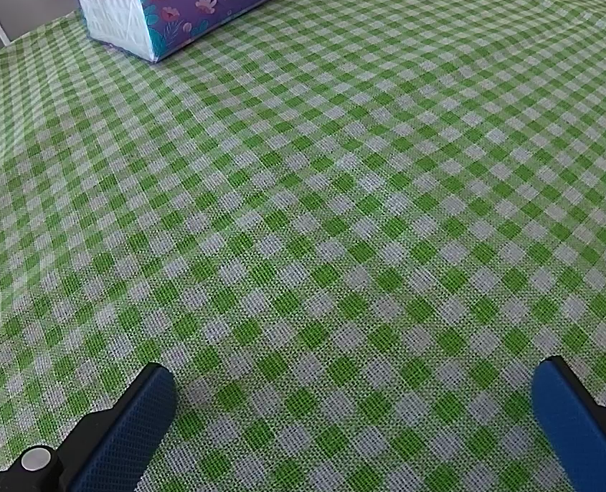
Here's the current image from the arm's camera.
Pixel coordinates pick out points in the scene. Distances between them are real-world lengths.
Q: What's the straight distance from pixel 265,211 over to pixel 225,260?
A: Around 22 mm.
Q: what is distance between pixel 602,88 and pixel 229,361
A: Around 210 mm.
Q: how far apart pixel 270,163 and pixel 172,8
A: Around 111 mm.
Q: For this image, determine the depth of pixel 225,260.
A: Around 135 mm.
Q: i need the depth for pixel 265,211
A: Around 145 mm.
